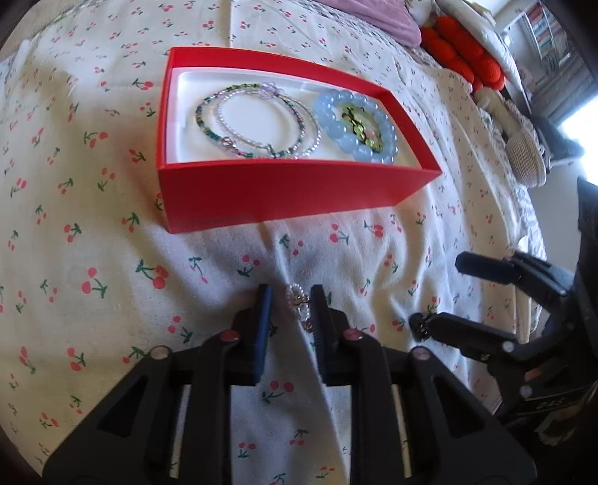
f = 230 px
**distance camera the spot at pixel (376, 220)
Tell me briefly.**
Around 16.6 cm.

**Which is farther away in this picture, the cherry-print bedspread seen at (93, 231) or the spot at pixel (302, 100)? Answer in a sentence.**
The spot at pixel (302, 100) is further.

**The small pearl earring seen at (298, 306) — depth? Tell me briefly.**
Maybe 12.0 cm.

